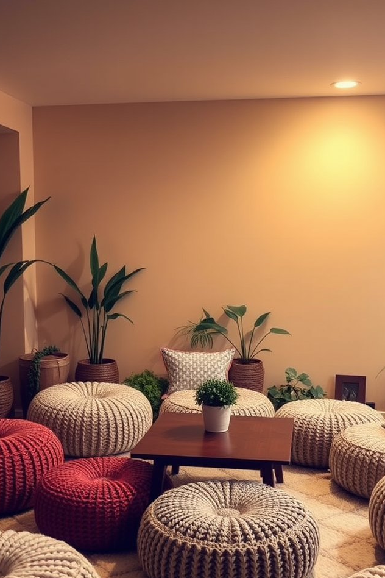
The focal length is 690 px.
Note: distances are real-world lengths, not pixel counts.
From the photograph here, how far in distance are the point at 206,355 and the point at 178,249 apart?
33.9 inches

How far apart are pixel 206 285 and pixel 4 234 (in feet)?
4.60

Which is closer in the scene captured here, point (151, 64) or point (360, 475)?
point (360, 475)

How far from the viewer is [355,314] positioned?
4703 millimetres

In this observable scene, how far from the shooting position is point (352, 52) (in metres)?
3.54

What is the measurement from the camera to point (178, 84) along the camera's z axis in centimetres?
427

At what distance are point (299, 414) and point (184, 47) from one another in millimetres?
2027

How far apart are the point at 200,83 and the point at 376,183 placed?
1352 millimetres

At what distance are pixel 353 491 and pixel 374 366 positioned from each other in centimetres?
156

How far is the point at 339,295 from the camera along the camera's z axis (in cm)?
471

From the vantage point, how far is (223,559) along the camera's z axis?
221 cm

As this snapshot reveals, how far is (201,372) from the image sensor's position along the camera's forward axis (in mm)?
4379

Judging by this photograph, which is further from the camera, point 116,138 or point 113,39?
point 116,138

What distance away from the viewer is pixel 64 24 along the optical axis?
313 centimetres

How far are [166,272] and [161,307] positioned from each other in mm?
256

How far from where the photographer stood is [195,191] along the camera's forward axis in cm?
483

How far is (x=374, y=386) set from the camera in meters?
4.69

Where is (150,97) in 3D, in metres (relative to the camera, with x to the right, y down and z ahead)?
(-0.28, -1.27, 4.65)

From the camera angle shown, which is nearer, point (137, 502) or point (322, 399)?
point (137, 502)

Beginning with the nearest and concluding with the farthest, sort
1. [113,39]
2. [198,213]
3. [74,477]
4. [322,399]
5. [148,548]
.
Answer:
[148,548] < [74,477] < [113,39] < [322,399] < [198,213]

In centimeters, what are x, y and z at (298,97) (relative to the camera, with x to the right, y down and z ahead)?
(71, -127, 466)

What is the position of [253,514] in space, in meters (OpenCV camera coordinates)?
(0.22, 0.80, 2.38)

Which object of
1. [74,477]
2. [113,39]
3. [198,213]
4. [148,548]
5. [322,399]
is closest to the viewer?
[148,548]
